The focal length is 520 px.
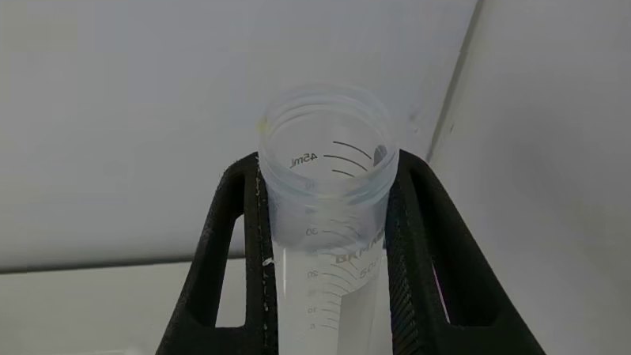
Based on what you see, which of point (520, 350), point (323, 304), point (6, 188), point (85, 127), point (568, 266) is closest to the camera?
point (520, 350)

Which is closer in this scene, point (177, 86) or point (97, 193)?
point (177, 86)

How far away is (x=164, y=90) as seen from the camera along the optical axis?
0.286 metres

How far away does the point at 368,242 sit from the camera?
0.509 feet

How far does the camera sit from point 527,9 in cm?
23.8

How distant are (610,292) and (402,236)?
0.112 meters

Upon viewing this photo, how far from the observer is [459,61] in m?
0.304

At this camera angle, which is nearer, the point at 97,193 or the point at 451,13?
the point at 451,13

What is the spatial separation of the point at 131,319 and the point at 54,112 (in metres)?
0.155

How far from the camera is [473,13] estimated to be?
28.2cm

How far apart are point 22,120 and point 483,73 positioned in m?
0.258

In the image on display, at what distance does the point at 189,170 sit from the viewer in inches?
13.22

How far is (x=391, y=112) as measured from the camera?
0.326 m

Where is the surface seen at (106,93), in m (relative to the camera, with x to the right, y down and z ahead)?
(-0.117, -0.047, 0.281)

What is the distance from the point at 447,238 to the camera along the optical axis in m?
0.133

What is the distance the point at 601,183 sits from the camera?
19.8 cm

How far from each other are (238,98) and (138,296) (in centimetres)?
17.2

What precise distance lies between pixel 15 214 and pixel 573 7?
0.347m

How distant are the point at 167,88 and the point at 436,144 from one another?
18.0 centimetres

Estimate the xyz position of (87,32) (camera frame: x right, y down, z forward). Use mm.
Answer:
(-114, -72, 252)

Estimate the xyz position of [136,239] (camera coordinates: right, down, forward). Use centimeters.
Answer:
(-13.6, 4.7, 38.0)

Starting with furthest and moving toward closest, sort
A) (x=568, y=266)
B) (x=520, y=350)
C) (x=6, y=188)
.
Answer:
(x=6, y=188) → (x=568, y=266) → (x=520, y=350)

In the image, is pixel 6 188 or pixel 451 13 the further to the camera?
pixel 6 188
